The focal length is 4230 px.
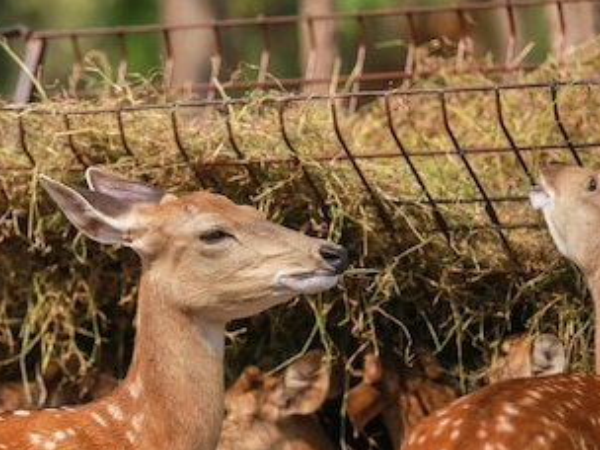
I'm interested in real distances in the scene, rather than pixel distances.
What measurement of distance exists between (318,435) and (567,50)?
2191mm

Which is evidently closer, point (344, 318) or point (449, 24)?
point (344, 318)

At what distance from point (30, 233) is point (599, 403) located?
2.73 meters

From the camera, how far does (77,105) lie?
531 inches

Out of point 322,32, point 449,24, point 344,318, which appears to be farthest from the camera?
point 449,24

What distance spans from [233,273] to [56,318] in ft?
6.70

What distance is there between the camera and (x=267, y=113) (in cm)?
1377

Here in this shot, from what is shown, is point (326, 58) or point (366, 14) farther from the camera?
point (326, 58)

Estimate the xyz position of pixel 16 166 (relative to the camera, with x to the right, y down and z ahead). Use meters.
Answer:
(-0.90, -0.18, 13.35)

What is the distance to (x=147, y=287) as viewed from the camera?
12.2 m

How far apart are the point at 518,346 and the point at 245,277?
65.4 inches

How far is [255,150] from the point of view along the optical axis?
43.2 ft

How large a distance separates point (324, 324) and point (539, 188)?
4.04ft

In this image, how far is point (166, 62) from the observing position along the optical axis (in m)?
15.7

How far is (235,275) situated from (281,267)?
0.55 ft

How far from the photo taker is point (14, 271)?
545 inches

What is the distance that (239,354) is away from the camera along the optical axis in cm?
1405

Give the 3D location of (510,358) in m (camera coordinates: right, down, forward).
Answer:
(0.66, 0.42, 13.18)

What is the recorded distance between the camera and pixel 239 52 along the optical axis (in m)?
35.5

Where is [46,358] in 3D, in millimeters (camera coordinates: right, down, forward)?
(-820, 431, 13648)

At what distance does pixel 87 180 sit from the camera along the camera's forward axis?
1249cm

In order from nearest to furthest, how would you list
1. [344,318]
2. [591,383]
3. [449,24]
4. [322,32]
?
[591,383] → [344,318] → [322,32] → [449,24]
